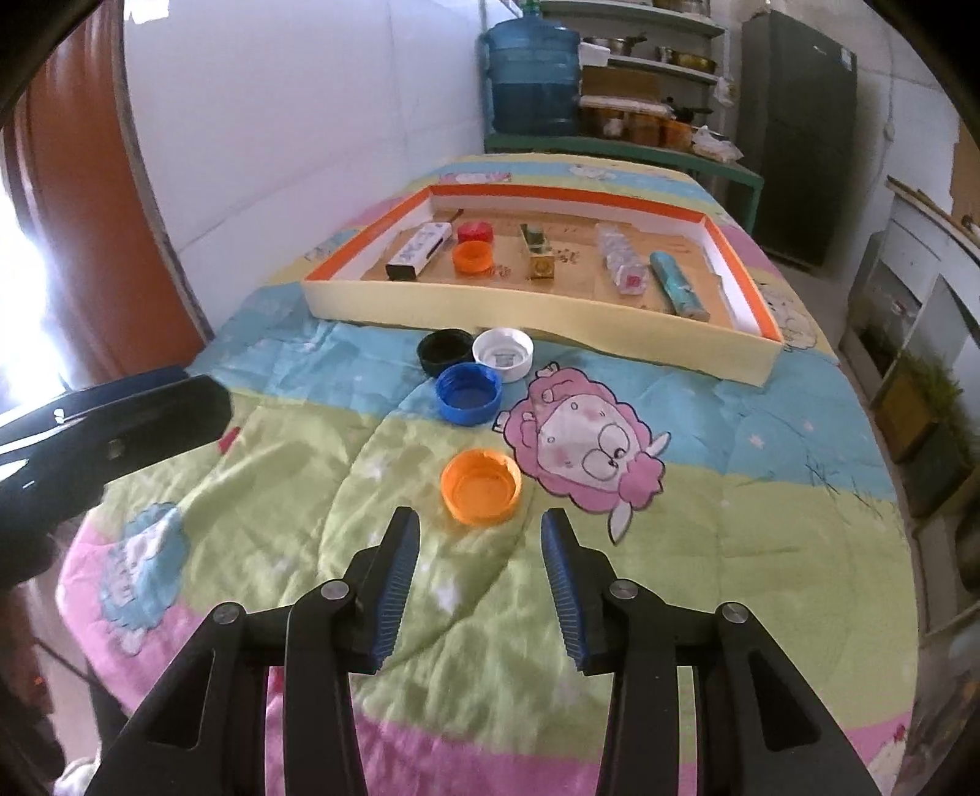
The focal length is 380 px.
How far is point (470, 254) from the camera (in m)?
0.27
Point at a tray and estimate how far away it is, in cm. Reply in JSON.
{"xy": [539, 310], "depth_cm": 19.0}
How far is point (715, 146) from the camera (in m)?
0.70
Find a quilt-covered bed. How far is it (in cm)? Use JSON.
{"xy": [766, 521], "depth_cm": 12.7}
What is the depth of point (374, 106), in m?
0.38
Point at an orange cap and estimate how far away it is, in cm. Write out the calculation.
Location: (481, 495)
Edges: (481, 447), (481, 528)
Span in pixels = 528 − 447 = 81 px
Real span ≈ 3.2 cm
Distance = focal length × real span ÷ span in pixels = 380 × 3.2 ÷ 81 = 15.0 cm
